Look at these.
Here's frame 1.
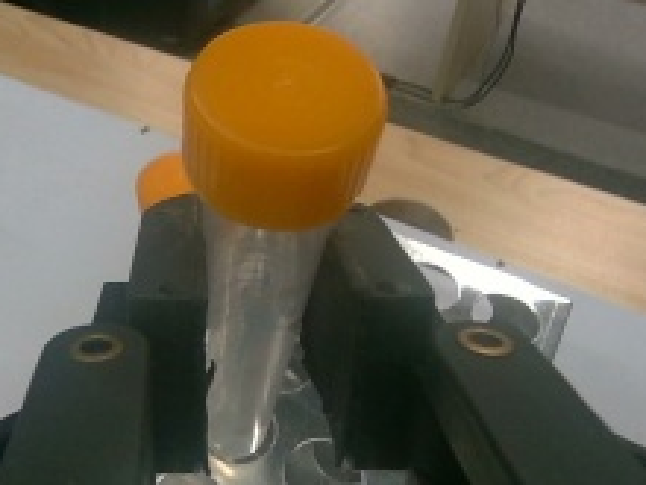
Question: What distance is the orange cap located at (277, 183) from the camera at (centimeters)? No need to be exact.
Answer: 6 centimetres.

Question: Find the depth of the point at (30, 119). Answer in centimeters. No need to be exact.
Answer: The camera is 36 centimetres from the point at (30, 119).

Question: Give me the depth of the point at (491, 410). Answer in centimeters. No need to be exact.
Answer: Estimated at 7 centimetres.

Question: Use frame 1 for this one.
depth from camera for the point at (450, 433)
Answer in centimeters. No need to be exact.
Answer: The camera is 7 centimetres from the point at (450, 433).

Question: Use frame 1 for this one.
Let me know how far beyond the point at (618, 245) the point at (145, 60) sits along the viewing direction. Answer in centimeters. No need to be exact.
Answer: Approximately 9 centimetres.

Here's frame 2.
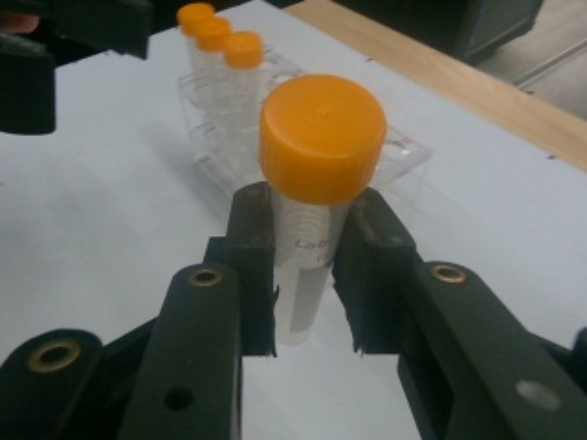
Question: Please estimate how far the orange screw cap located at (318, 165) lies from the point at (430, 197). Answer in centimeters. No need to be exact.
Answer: 26 centimetres or so.

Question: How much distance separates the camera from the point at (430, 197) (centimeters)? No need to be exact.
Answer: Maybe 30 centimetres.

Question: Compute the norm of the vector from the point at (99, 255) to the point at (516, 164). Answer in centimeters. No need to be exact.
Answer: Roughly 32 centimetres.

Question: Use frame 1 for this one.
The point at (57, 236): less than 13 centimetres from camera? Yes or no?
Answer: No

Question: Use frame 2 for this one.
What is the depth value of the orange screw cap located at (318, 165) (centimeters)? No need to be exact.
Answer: Approximately 6 centimetres.

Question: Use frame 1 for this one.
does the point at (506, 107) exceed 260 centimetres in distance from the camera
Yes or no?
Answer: No

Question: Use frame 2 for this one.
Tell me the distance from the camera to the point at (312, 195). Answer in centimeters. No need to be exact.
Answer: Depth: 6 centimetres.

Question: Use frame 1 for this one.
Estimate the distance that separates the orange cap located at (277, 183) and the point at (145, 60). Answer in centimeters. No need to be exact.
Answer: I get 43 centimetres.

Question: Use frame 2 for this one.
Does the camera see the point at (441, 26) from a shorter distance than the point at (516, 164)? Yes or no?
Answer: No

